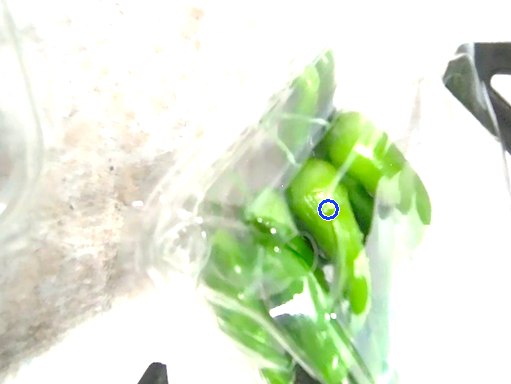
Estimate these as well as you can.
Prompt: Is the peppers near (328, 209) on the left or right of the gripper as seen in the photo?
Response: right

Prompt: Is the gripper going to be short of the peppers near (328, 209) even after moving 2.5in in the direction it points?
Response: no

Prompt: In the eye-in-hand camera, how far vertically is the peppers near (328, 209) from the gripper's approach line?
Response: 0.7in up

